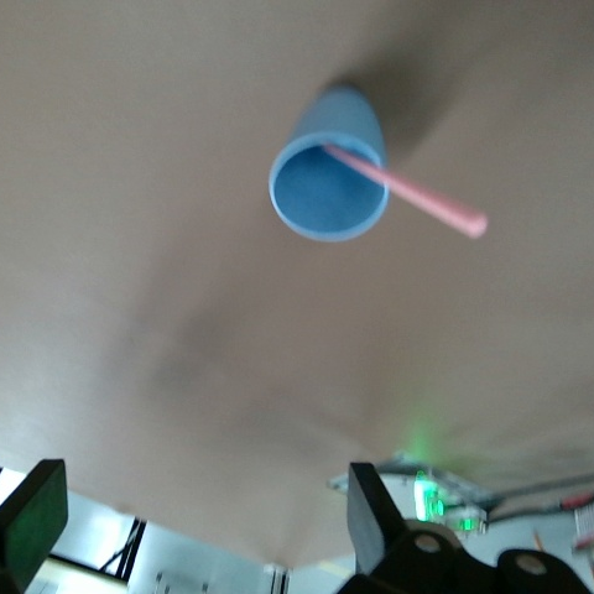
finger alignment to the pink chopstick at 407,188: right 103 millimeters / up 109 millimeters
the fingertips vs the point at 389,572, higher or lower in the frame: higher
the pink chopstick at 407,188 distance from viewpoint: 266 millimeters
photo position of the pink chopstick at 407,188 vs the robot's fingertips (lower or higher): higher
